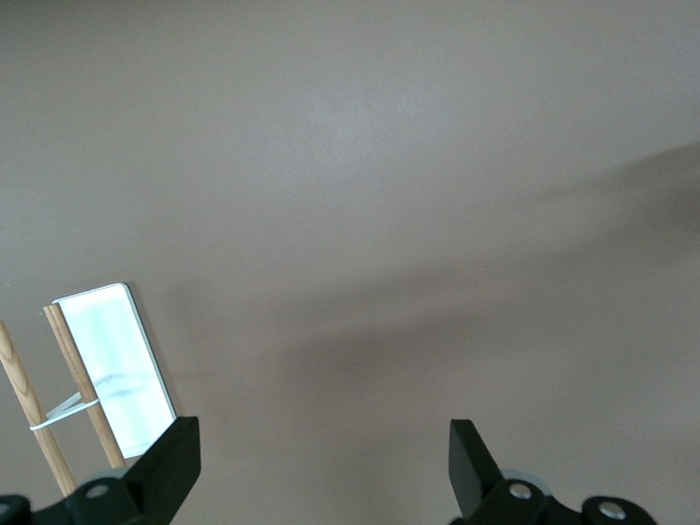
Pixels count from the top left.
Input: camera to the spot at 407,235 distance pls
Give it in centimetres.
Output: 52.5 centimetres.
Input: camera to the spot at 524,224 distance pls
Give it in centimetres.
Output: 51.6 centimetres.
Input: camera to the spot at 150,295 distance pls
Give it in centimetres.
Output: 55.3 centimetres.
